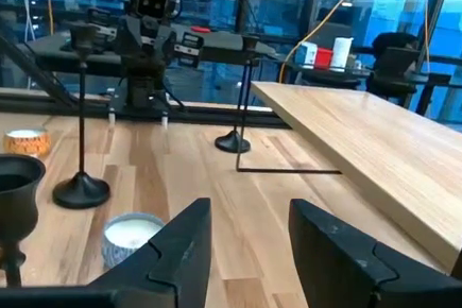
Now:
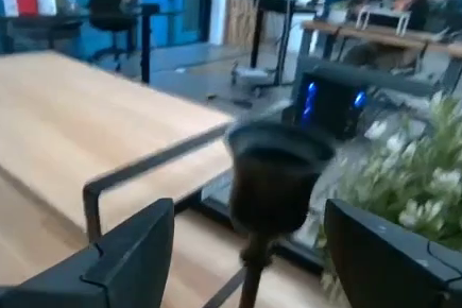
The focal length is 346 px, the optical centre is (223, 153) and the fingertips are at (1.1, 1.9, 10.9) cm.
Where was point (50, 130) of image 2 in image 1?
[387, 150]
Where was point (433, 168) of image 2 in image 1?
out of view
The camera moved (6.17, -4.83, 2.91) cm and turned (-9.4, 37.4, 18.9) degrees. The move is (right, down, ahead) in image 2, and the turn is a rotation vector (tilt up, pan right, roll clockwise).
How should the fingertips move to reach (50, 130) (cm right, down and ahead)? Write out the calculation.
In image 1: (387, 150)
Lens distortion: small
Corrected for the turn = (387, 150) rotated by (9.4, -37.4, -18.9) degrees = (135, 80)
Disparity in x = 135 - 50 = 85 px
Pixels from centre = 135 - 223 = -88 px
Depth = (focal length * move right - pixels from centre * move ahead) / disparity = (346 * 6.17 - (-88) * 2.91) / 85 = (2134.82 - (-256.08)) / 85 = 2390.9 / 85 = 28.1 cm
Right of the camera ~ -14.2 cm
Down from the camera ~ -1.9 cm
Offset = (right, down, depth) - fingertips = (-14.2, -1.9, 28.1) - (1.1, 1.9, 10.9) = (-15.3, -3.8, 17.2) cm
Is that point where the fingertips would close? no
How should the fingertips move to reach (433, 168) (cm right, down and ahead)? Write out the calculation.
In image 1: out of view, so can't triangulate
Depth ~ 19.2 cm
Right of the camera ~ 11.8 cm
Down from the camera ~ 0.8 cm
Offset = (right, down, depth) - fingertips = (11.8, 0.8, 19.2) - (1.1, 1.9, 10.9) = (10.7, -1.1, 8.3) cm
Is that point where the fingertips would close? no
